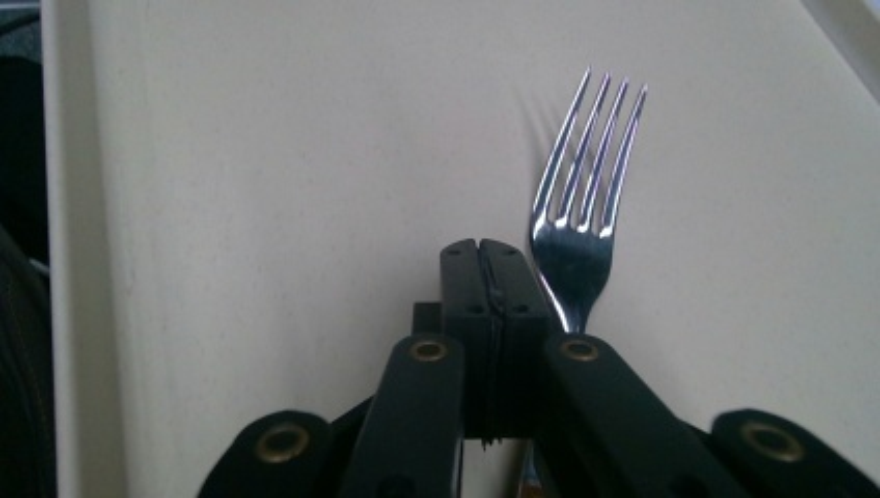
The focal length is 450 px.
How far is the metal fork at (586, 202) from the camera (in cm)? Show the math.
Real size ≈ 2.4 cm
Endpoints: (538, 192), (617, 209)
Size in pixels = √((617 − 538)² + (209 − 192)²) = 81 px
Depth = focal length × real size ÷ size in pixels = 450 × 2.4 ÷ 81 = 13.3 cm
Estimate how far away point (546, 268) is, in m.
0.11
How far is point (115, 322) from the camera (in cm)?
9.7
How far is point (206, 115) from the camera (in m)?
0.12
